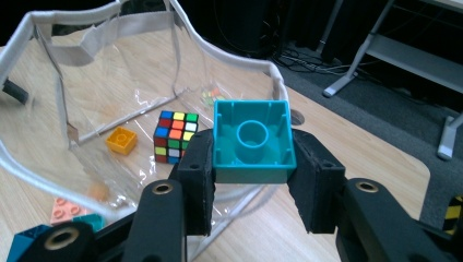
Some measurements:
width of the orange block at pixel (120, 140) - 39 mm.
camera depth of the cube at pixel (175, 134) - 319 mm.
